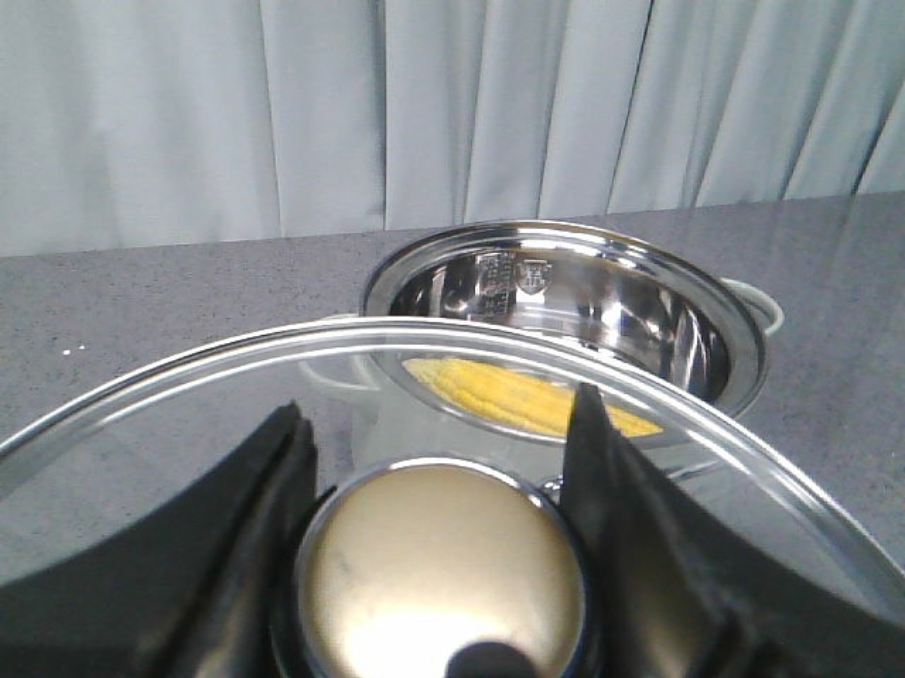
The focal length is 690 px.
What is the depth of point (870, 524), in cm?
45.8
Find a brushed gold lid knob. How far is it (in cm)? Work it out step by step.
Pixel: (439, 581)
Edge pixels: (296, 567), (586, 567)
Apparent span = 586 - 296 = 290 px
True span: about 3.9 cm
Depth = focal length * true span / apparent span = 690 * 3.9 / 290 = 9.3 cm
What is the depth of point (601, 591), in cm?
9.8
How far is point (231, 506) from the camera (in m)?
0.08
